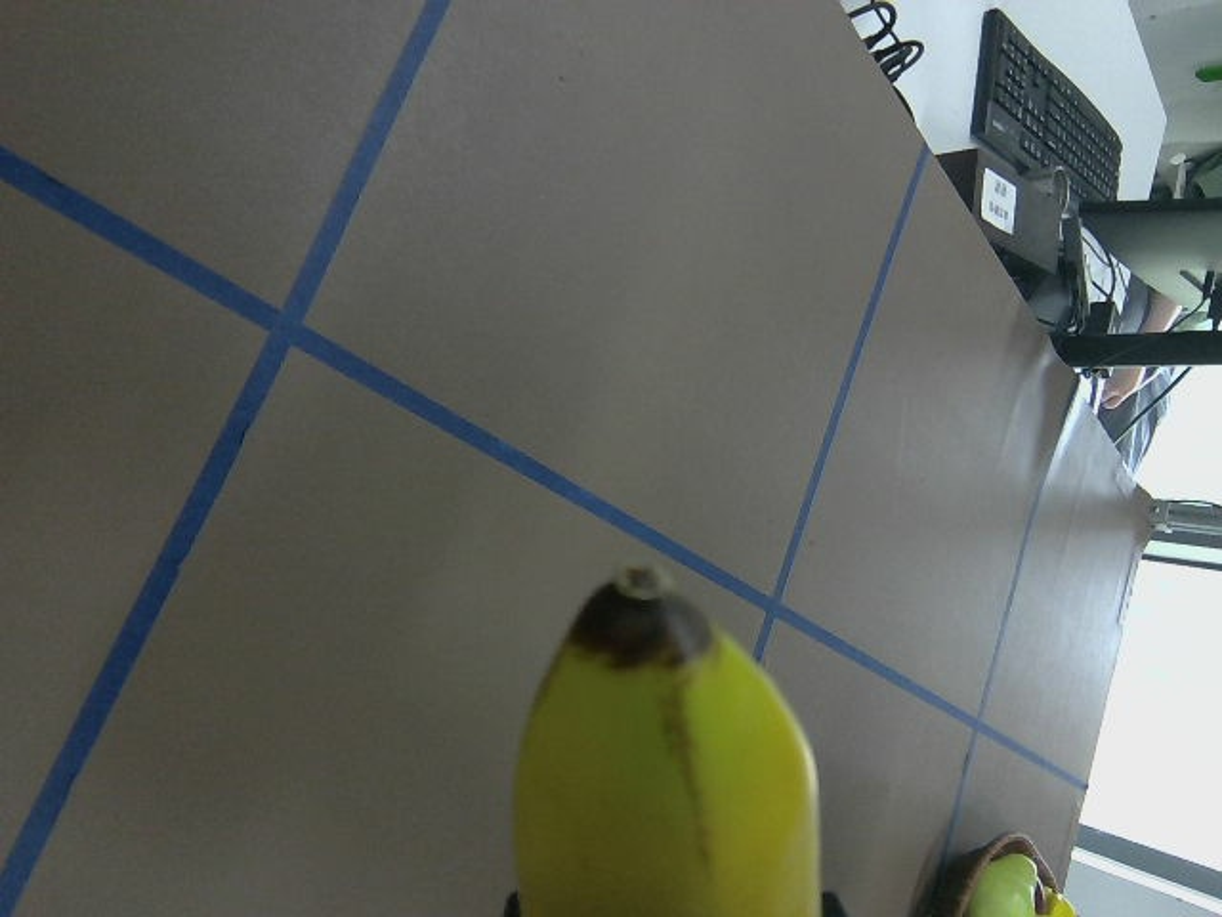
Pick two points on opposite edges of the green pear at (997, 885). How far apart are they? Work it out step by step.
Physical size: about 5.7 cm
Opposite edges: (976, 885), (1035, 885)
Size in pixels = 1035 - 976 = 59 px
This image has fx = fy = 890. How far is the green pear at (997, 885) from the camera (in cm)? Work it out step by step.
Depth = focal length * physical size / size in pixels = 890 * 5.7 / 59 = 86.0 cm
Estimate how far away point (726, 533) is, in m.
0.579
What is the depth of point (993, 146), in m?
0.994
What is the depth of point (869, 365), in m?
0.684
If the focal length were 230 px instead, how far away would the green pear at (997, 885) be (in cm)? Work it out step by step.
Depth = focal length * physical size / size in pixels = 230 * 5.7 / 59 = 22.2 cm
